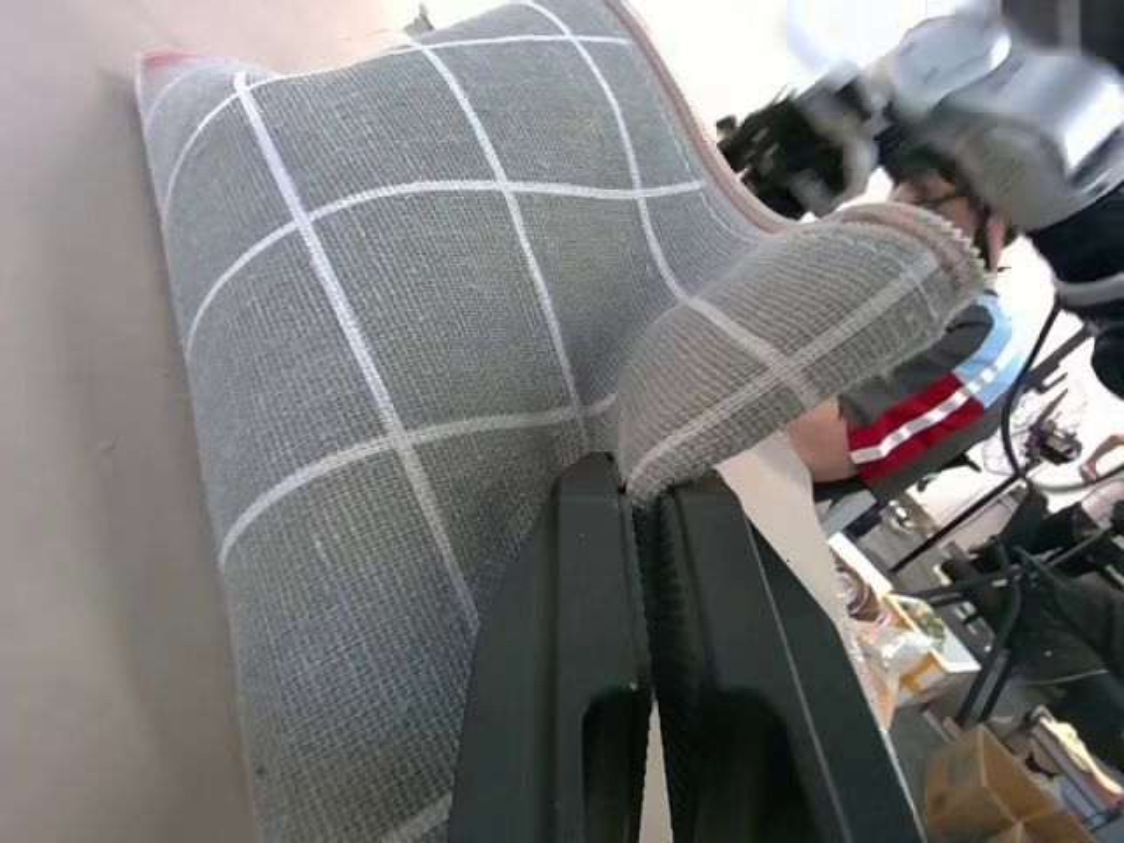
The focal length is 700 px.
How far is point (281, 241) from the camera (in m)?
0.110
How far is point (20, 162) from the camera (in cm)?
13.0
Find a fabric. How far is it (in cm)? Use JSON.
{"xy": [466, 264], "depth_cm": 11.5}
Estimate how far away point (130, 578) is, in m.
0.090
